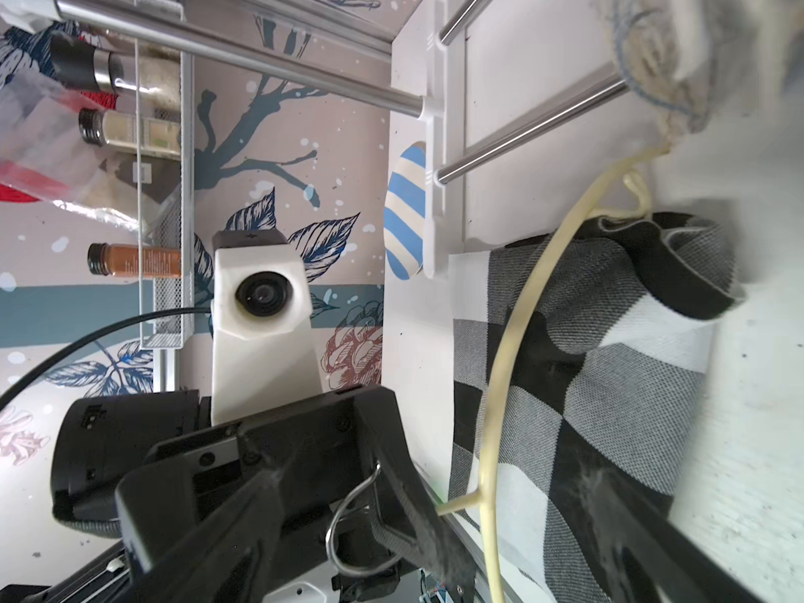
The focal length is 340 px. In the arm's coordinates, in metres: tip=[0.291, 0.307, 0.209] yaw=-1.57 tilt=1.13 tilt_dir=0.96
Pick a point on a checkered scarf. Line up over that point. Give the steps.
Checkered scarf: pixel (610, 367)
Where the gripper would land: (741, 408)
Gap right in the picture ≈ -0.063 m
Gap up in the picture ≈ 0.016 m
Picture right, in the arm's axes = (cos(yaw), sin(yaw)) = (cos(-1.57), sin(-1.57)) = (0.001, -1.000)
Picture up, in the arm's axes = (-sin(yaw), cos(yaw)) = (1.000, 0.001)
Move = gap right · picture right + gap up · picture up = -0.063 · (0.001, -1.000) + 0.016 · (1.000, 0.001) = (0.016, 0.063) m
New position = tip + move = (0.291, 0.307) + (0.016, 0.063) = (0.307, 0.370) m
Distance to move = √(0.016² + 0.063²) = 0.065 m
Lined up to begin with (within 0.02 m)? 0.065 ≥ 0.02, so no
